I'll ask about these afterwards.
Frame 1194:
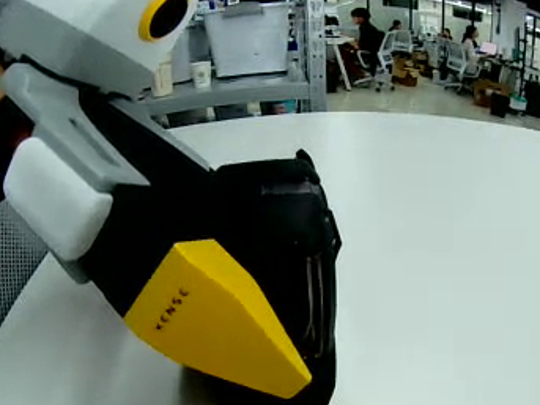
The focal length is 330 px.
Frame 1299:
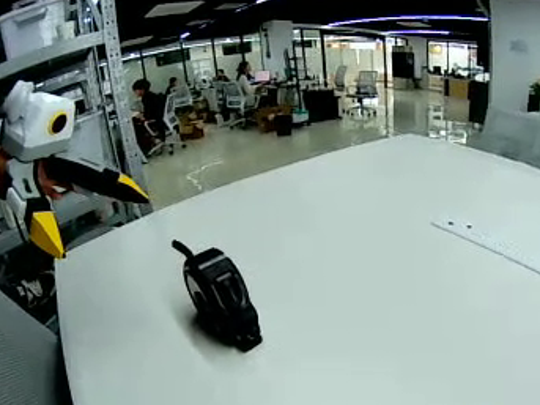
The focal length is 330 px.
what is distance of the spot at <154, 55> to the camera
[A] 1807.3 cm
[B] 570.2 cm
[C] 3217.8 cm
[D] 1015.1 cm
B
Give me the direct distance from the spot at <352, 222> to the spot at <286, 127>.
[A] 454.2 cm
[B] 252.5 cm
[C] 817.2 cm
A
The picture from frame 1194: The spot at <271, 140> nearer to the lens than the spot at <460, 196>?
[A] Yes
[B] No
B
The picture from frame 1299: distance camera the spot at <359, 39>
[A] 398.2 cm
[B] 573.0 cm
B
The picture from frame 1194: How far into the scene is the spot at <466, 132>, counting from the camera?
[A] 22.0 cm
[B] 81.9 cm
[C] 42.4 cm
C
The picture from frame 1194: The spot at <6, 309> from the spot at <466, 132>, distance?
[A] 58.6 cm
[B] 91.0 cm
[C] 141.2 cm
A
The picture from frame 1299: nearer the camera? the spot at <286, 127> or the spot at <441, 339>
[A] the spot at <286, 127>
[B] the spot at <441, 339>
B
